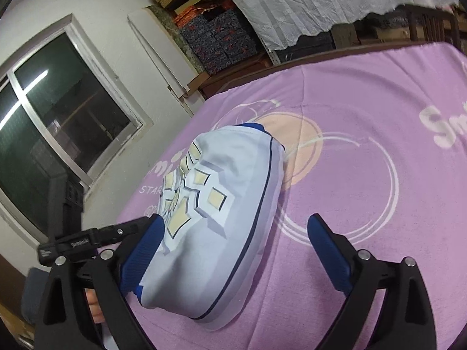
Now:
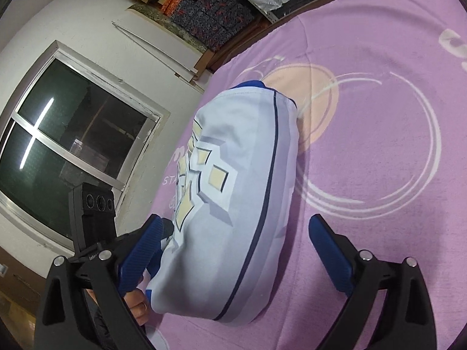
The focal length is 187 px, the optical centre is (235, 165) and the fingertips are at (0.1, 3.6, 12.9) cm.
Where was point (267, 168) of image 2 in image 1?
[258, 198]
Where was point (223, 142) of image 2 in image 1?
[221, 170]
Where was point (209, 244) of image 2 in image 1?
[206, 252]
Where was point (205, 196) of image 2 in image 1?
[204, 212]
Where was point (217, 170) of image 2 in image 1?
[216, 192]
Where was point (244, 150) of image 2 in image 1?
[241, 180]
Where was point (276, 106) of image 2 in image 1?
[271, 150]
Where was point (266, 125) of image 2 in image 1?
[262, 164]
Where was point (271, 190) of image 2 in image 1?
[259, 216]
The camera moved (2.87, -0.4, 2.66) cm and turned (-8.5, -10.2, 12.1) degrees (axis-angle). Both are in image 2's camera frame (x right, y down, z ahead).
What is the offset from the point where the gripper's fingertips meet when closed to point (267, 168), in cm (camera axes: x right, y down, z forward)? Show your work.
In image 1: (258, 198)
Lens distortion: small
Corrected for the turn = (258, 198) rotated by (8.5, 10.2, -12.1) degrees = (296, 162)
Parallax in x = 296 - 267 = 29 px
Pixels from centre = 296 - 235 = 61 px
Depth = (focal length * move right - pixels from centre * move ahead) / parallax = (187 * 2.87 - 61 * 2.66) / 29 = (536.69 - 162.26) / 29 = 374.43 / 29 = 12.9 cm
Right of the camera = (x - centre x) * depth / focal length = (267 - 235) * 12.9 / 187 = 2.2 cm
Down from the camera = (y - centre y) * depth / focal length = (168 - 165) * 12.9 / 187 = 0.2 cm
Offset = (right, down, depth) - fingertips = (2.2, 0.2, 12.9) - (0.1, 3.6, 12.9) = (2.1, -3.4, 0.0) cm
If I closed now, would that point be between the fingertips? no
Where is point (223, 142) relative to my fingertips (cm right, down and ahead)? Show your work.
In image 1: (221, 170)
Lens distortion: small
Corrected for the turn = (221, 170) rotated by (8.5, 10.2, -12.1) degrees = (253, 142)
Parallax in x = 253 - 223 = 30 px
Pixels from centre = 253 - 235 = 18 px
Depth = (focal length * move right - pixels from centre * move ahead) / parallax = (187 * 2.87 - 18 * 2.66) / 30 = (536.69 - 47.88) / 30 = 488.81 / 30 = 16.3 cm
Right of the camera = (x - centre x) * depth / focal length = (223 - 235) * 16.3 / 187 = -1.0 cm
Down from the camera = (y - centre y) * depth / focal length = (142 - 165) * 16.3 / 187 = -2.0 cm
Offset = (right, down, depth) - fingertips = (-1.0, -2.0, 16.3) - (0.1, 3.6, 12.9) = (-1.1, -5.6, 3.4) cm
If I closed now, would that point be between the fingertips? no
